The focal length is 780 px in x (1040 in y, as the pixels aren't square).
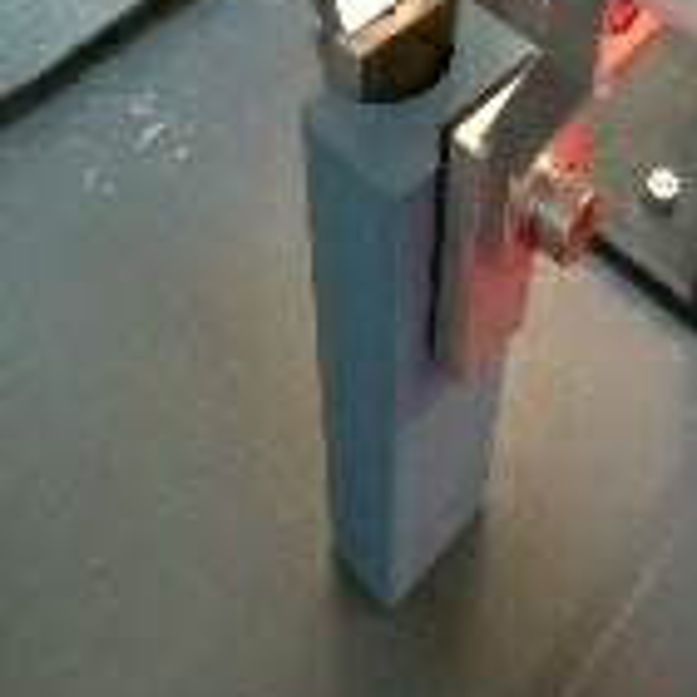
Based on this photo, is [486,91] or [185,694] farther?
[185,694]

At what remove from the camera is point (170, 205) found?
10.76 inches

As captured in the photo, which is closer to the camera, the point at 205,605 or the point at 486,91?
the point at 486,91

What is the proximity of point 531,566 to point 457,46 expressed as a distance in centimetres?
10.2

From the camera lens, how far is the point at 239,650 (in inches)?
7.43

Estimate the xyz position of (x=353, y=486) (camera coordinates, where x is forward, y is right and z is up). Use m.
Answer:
(0.182, 0.001, -0.025)

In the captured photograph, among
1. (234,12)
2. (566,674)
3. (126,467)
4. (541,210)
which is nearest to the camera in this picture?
(541,210)

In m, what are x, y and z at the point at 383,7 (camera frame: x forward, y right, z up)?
(0.135, 0.006, 0.043)

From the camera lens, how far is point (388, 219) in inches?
5.05

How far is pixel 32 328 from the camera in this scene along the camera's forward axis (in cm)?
24.8

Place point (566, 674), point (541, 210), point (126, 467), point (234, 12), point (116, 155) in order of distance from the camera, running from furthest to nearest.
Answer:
point (234, 12)
point (116, 155)
point (126, 467)
point (566, 674)
point (541, 210)

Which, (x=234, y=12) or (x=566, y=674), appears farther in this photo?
(x=234, y=12)

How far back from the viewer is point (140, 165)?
28.5 cm

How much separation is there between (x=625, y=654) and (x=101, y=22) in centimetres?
25.5

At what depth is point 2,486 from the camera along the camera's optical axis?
0.715ft

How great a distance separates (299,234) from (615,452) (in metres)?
0.115

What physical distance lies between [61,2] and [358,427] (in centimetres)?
20.7

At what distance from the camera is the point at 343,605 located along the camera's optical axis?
0.193 metres

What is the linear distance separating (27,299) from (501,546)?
0.531 feet

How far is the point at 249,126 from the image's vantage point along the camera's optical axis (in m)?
0.293

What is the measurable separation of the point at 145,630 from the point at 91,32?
0.620 feet

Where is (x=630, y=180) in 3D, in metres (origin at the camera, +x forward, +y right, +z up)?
(0.256, 0.093, 0.041)

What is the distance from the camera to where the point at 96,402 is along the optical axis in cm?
23.1
